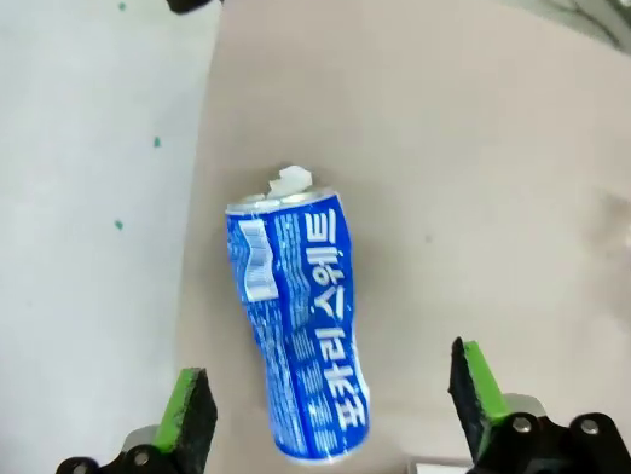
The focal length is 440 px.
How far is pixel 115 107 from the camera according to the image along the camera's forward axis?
1.064 meters

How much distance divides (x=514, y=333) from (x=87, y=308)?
119.3 centimetres

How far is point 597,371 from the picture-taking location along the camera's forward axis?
0.829 feet

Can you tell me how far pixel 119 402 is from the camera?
1.183m

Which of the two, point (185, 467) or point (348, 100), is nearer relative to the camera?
point (185, 467)

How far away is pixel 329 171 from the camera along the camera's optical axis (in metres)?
0.229

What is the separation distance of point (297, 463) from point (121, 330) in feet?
3.464

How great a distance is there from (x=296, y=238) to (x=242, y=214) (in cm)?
2.5

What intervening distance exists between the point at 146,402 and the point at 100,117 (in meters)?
0.832

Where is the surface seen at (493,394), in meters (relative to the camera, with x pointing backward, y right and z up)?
(-0.108, 0.049, -0.043)

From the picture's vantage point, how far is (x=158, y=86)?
41.78 inches

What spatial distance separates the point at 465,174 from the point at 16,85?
4.371ft

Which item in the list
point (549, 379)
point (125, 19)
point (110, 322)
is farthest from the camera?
point (110, 322)

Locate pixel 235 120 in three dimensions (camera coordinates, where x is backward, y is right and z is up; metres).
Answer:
(-0.224, -0.042, 0.062)

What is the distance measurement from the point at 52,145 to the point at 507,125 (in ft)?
3.979

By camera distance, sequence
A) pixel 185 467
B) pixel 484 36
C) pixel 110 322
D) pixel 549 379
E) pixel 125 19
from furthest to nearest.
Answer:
pixel 110 322 > pixel 125 19 > pixel 549 379 > pixel 484 36 > pixel 185 467

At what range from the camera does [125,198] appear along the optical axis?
3.607ft

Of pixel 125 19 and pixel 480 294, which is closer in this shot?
pixel 480 294

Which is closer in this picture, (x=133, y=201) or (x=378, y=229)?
(x=378, y=229)

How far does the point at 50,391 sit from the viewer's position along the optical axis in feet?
3.852

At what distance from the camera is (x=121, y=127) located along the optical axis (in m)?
1.072

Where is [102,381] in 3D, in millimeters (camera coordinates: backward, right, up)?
(-1171, -645, -435)

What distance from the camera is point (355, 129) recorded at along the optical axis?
0.227 meters
